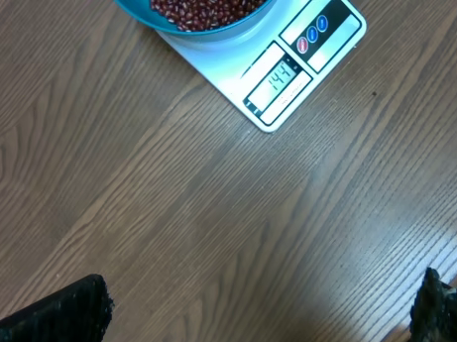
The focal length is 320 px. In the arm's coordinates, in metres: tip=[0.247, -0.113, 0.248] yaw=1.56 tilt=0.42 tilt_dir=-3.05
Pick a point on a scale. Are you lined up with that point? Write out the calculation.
Scale: pixel (269, 63)
Spot straight below the gripper: (276, 201)
Offset right in the picture: about -0.009 m
Offset up in the picture: about 0.142 m
Picture right, in the arm's axes = (cos(yaw), sin(yaw)) = (cos(1.56), sin(1.56)) = (0.011, 1.000)
Picture up, in the arm's axes = (-sin(yaw), cos(yaw)) = (-1.000, 0.011)
Move = offset right * picture right + offset up * picture up = -0.009 * (0.011, 1.000) + 0.142 * (-1.000, 0.011) = (-0.142, -0.007) m
Goal = tip + move = (0.247, -0.113) + (-0.142, -0.007) = (0.105, -0.120) m
Distance to move = sqrt((-0.142)^2 + (-0.007)^2) = 0.142 m
Lined up (within 0.02 m)? 0.142 >= 0.02, so no
